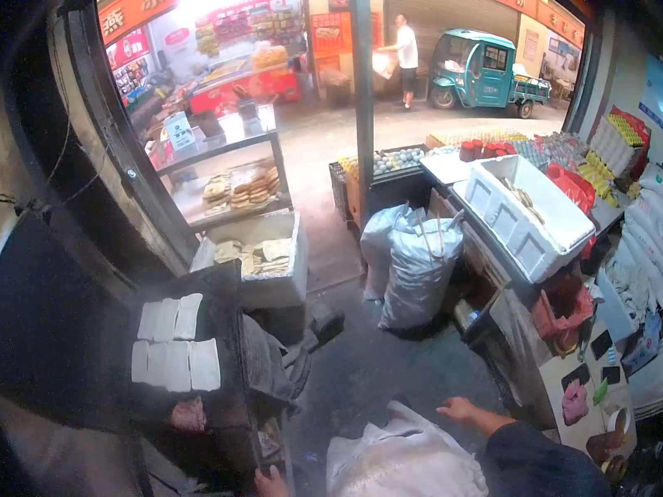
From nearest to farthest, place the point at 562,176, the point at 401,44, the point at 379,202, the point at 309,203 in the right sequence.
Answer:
the point at 562,176 < the point at 379,202 < the point at 309,203 < the point at 401,44

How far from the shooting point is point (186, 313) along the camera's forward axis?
797 mm

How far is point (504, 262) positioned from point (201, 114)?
145.0 centimetres

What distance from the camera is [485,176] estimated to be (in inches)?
31.33

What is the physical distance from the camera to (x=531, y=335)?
682mm

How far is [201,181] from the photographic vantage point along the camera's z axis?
1364 millimetres

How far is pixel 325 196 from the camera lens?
2.229 meters

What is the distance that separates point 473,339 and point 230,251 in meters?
1.430

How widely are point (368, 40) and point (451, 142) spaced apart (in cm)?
131.1

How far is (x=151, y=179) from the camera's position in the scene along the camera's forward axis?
34.48 inches

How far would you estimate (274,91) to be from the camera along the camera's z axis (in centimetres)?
311.1

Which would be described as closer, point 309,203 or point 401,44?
point 309,203

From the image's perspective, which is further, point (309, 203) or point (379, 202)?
point (309, 203)

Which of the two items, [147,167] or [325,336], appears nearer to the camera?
[147,167]

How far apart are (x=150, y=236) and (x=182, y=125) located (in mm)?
539

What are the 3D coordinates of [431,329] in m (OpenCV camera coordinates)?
(0.583, 0.477, 1.359)

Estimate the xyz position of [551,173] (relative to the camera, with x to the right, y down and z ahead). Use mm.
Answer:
(958, -339, 771)

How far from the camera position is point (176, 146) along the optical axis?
1.004 meters

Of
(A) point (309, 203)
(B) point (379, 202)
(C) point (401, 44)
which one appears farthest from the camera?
(C) point (401, 44)

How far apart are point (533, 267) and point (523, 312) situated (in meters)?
0.202

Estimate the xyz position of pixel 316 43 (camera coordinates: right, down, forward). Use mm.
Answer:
(-253, -2837, 2679)

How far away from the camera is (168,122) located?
0.901 metres

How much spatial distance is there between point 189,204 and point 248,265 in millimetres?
486
